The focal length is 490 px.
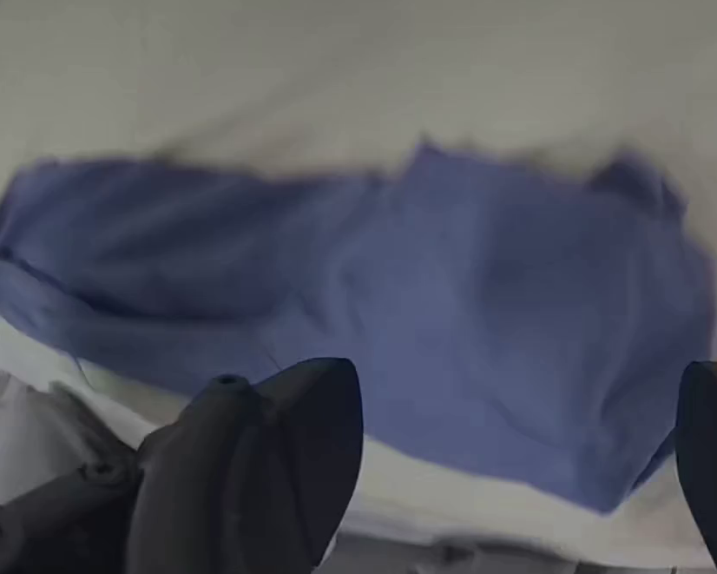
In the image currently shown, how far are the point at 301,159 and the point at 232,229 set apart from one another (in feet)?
0.22

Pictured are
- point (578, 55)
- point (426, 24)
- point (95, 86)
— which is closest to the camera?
point (578, 55)

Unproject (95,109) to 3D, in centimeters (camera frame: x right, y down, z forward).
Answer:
(-28.8, -15.8, 46.7)

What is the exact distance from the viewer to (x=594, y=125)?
0.829 feet

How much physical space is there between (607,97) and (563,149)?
0.146ft

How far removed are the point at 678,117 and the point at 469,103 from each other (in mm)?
132

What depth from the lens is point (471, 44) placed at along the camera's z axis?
297 millimetres

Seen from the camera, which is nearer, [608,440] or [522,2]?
[608,440]

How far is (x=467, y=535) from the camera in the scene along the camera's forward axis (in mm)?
261

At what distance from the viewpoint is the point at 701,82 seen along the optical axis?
0.23m

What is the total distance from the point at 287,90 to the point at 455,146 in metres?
0.15

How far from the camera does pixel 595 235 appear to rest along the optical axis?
0.657 feet

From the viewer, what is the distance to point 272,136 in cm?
35.0

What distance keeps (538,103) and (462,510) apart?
0.24 metres

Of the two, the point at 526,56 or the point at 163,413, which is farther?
the point at 163,413

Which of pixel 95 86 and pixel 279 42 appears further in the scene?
pixel 95 86

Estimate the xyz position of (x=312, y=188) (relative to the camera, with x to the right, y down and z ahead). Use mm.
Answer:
(-30, -61, 313)

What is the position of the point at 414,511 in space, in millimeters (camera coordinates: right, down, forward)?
(23, 129, 272)

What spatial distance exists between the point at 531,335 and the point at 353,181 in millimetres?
154

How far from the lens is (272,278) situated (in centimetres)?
30.7

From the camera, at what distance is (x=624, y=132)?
244mm

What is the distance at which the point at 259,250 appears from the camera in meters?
0.31

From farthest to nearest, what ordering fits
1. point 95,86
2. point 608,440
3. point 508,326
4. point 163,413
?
point 95,86
point 163,413
point 508,326
point 608,440
